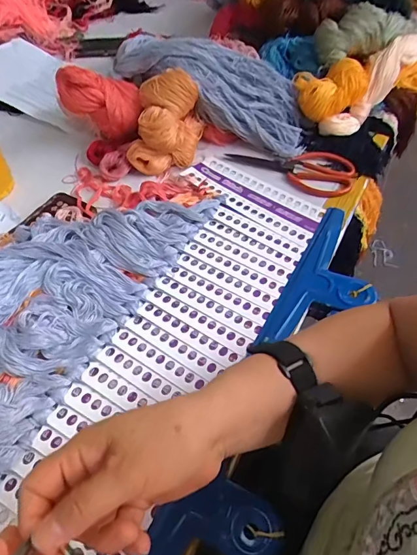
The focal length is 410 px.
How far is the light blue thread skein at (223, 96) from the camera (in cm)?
68.8
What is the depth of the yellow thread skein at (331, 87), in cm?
70.1
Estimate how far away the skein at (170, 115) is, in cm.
64.3
